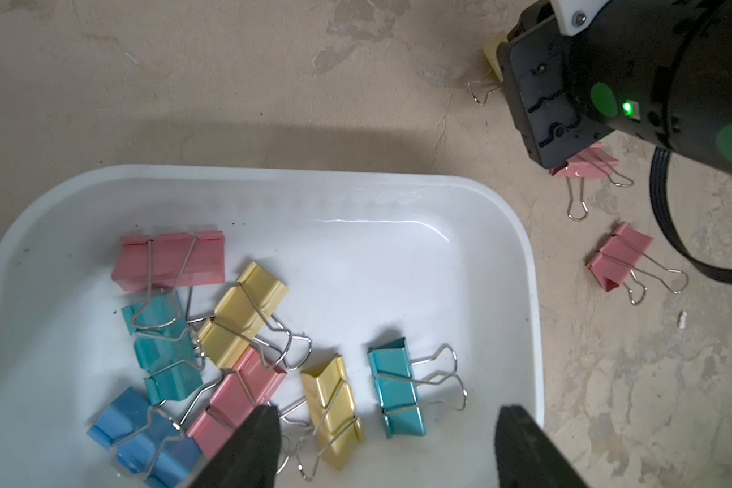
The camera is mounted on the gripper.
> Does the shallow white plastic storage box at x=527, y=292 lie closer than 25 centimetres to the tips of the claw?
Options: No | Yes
Yes
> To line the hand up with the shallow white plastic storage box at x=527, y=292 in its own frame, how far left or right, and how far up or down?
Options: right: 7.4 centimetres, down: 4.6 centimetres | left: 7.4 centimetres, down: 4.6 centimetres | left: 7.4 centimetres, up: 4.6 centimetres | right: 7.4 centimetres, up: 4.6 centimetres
right: 7.4 centimetres, down: 4.6 centimetres
